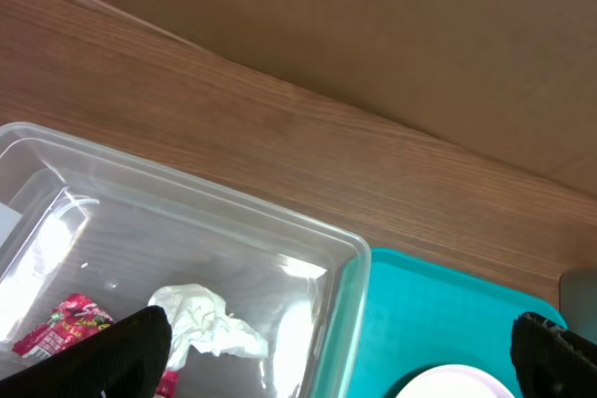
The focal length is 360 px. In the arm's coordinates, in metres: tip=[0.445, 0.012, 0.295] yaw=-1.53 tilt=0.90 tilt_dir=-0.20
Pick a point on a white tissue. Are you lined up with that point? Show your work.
White tissue: pixel (217, 333)
Going straight down, the gripper lands at: (257, 346)
Error right in the image ≈ -0.038 m
Error up in the image ≈ 0.011 m
Image right, in the arm's axes = (cos(yaw), sin(yaw)) = (cos(-1.53), sin(-1.53)) = (0.041, -0.999)
Image up, in the arm's axes = (-sin(yaw), cos(yaw)) = (0.999, 0.041)
Move = error right × image right + error up × image up = -0.038 × (0.041, -0.999) + 0.011 × (0.999, 0.041) = (0.009, 0.038) m
Target = tip + move = (0.445, 0.012) + (0.009, 0.038) = (0.454, 0.050) m
Length of the move = √(0.009² + 0.038²) = 0.039 m
Lined up (within 0.02 m)? 0.039 ≥ 0.02, so no
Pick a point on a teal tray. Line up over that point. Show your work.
Teal tray: pixel (441, 314)
Going straight down, the gripper lands at: (257, 346)
Error right in the image ≈ 0.213 m
Error up in the image ≈ 0.038 m
Image right, in the arm's axes = (cos(yaw), sin(yaw)) = (cos(-1.53), sin(-1.53)) = (0.041, -0.999)
Image up, in the arm's axes = (-sin(yaw), cos(yaw)) = (0.999, 0.041)
Move = error right × image right + error up × image up = 0.213 × (0.041, -0.999) + 0.038 × (0.999, 0.041) = (0.047, -0.211) m
Target = tip + move = (0.445, 0.012) + (0.047, -0.211) = (0.492, -0.199) m
Length of the move = √(0.047² + (-0.211)²) = 0.216 m
Lined up before the move (within 0.02 m)? 0.216 ≥ 0.02, so no
